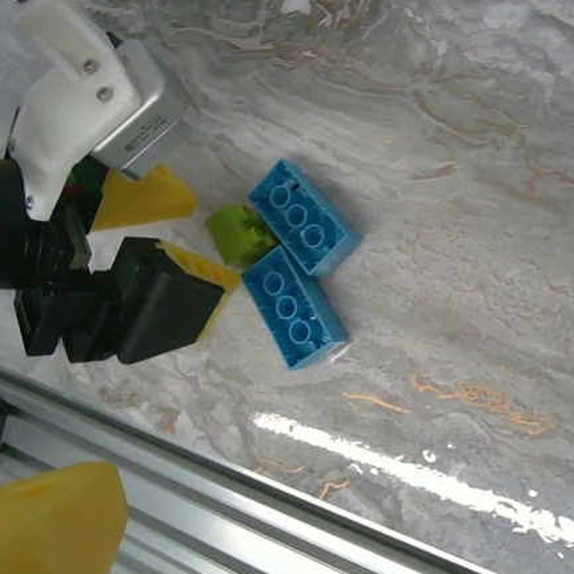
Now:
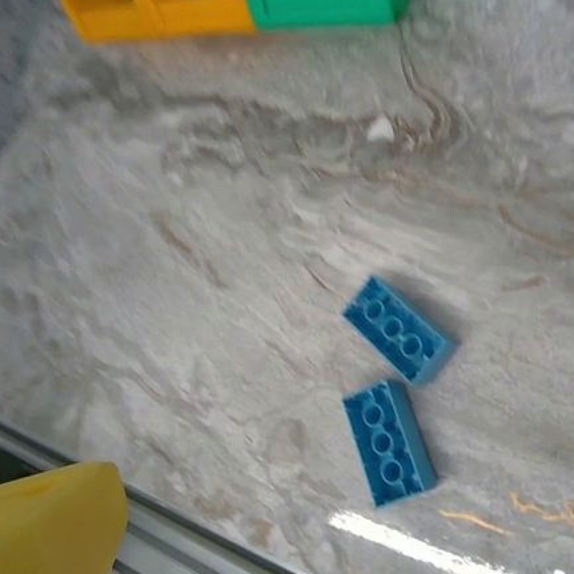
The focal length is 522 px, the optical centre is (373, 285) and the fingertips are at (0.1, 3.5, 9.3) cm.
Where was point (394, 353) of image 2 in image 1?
[296, 242]
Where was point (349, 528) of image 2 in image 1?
[256, 412]
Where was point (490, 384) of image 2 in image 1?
[396, 272]
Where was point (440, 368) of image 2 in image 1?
[344, 257]
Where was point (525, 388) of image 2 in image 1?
[429, 275]
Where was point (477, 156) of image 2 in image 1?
[396, 37]
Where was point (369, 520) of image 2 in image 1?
[275, 404]
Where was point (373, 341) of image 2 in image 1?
[278, 228]
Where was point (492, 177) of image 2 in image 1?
[409, 60]
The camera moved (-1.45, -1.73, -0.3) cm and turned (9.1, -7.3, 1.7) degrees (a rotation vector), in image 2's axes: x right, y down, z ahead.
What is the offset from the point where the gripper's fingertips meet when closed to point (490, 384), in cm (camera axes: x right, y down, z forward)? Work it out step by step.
Match in image 1: (396, 272)
Lens distortion: small
Corrected for the turn = (396, 272) rotated by (-9.1, 7.3, -1.7) degrees = (465, 354)
Parallax in y = 354 - 384 = -30 px
Pixels from centre = 354 - 285 = 69 px
Depth = (focal length * move down - pixels from centre * move ahead) / parallax = (522 * (-1.73) - 69 * (-0.3)) / (-30) = (-903.06 - (-20.7)) / (-30) = -882.36 / (-30) = 29.4 cm
Right of the camera = (x - centre x) * depth / focal length = (490 - 373) * 29.4 / 522 = 6.6 cm
Down from the camera = (y - centre y) * depth / focal length = (384 - 285) * 29.4 / 522 = 5.6 cm
From the fingertips = (right, down, depth) - fingertips = (6.6, 5.6, 29.4) - (0.1, 3.5, 9.3) = (6.5, 2.1, 20.1) cm
Between the fingers? no
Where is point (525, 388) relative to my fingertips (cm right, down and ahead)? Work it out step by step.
Match in image 1: (429, 275)
Lens distortion: small
Corrected for the turn = (429, 275) rotated by (-9.1, 7.3, -1.7) degrees = (500, 356)
Parallax in y = 356 - 388 = -32 px
Pixels from centre = 356 - 285 = 71 px
Depth = (focal length * move down - pixels from centre * move ahead) / parallax = (522 * (-1.73) - 71 * (-0.3)) / (-32) = (-903.06 - (-21.3)) / (-32) = -881.76 / (-32) = 27.6 cm
Right of the camera = (x - centre x) * depth / focal length = (525 - 373) * 27.6 / 522 = 8.0 cm
Down from the camera = (y - centre y) * depth / focal length = (388 - 285) * 27.6 / 522 = 5.4 cm
From the fingertips = (right, down, depth) - fingertips = (8.0, 5.4, 27.6) - (0.1, 3.5, 9.3) = (7.9, 1.9, 18.3) cm
Between the fingers? no
